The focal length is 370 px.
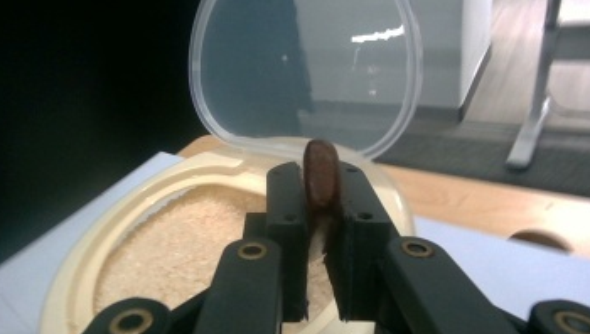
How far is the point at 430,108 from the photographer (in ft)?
5.97

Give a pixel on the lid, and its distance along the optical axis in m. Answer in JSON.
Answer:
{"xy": [305, 58], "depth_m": 0.215}

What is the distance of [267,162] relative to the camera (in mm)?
245

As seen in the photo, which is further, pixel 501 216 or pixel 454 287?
pixel 501 216

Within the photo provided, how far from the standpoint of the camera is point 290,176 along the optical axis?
4.09 inches

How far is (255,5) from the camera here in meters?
0.23

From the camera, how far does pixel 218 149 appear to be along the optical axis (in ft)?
0.90

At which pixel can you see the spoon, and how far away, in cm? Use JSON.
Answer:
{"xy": [322, 176], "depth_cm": 8.9}

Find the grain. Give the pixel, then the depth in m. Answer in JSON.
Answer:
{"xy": [177, 245], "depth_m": 0.224}

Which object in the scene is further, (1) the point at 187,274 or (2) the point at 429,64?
(2) the point at 429,64

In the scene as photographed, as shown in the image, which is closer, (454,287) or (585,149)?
(454,287)

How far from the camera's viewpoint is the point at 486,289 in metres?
0.31

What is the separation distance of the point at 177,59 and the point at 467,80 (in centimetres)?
132.6

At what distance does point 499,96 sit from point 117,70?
1739mm

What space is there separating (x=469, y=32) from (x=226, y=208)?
173.5 centimetres

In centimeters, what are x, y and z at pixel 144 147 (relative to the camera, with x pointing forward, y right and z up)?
(133.5, -56.0, 7.2)

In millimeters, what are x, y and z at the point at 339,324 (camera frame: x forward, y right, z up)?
(143, 17, -62)

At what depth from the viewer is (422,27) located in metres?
1.62

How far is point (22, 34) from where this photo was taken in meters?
0.96

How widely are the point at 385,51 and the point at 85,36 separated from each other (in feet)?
3.93
